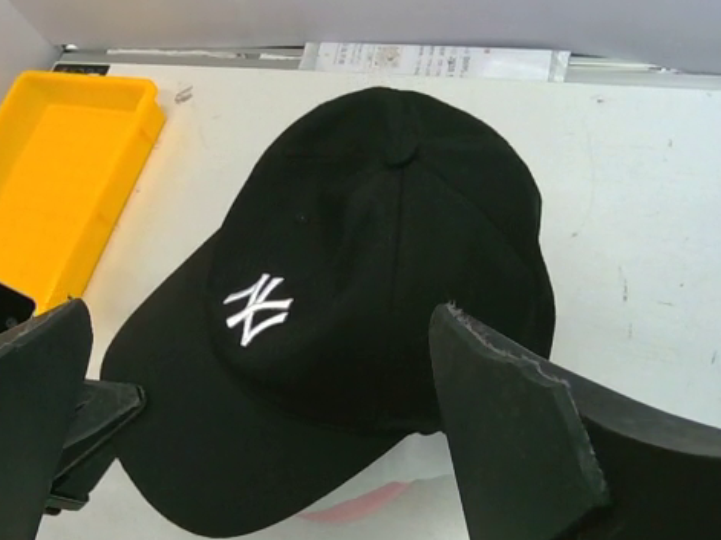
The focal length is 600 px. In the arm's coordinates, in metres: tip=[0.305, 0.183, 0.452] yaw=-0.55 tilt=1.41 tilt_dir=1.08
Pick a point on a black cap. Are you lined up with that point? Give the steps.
Black cap: pixel (277, 355)
Going straight down, the gripper lands at: (384, 446)
Gap right in the image ~ -0.039 m
Gap up in the image ~ 0.035 m
Image right, in the arm's axes = (cos(yaw), sin(yaw)) = (cos(-0.55), sin(-0.55)) = (0.853, -0.523)
Image up, in the arm's axes = (-sin(yaw), cos(yaw)) = (0.523, 0.853)
Move = gap right * image right + gap up * image up = -0.039 * (0.853, -0.523) + 0.035 * (0.523, 0.853) = (-0.015, 0.050) m
Goal = tip + move = (0.305, 0.183) + (-0.015, 0.050) = (0.290, 0.233) m
Distance to move = sqrt((-0.015)**2 + 0.050**2) = 0.052 m
Lined up (within 0.02 m)? 0.052 >= 0.02, so no
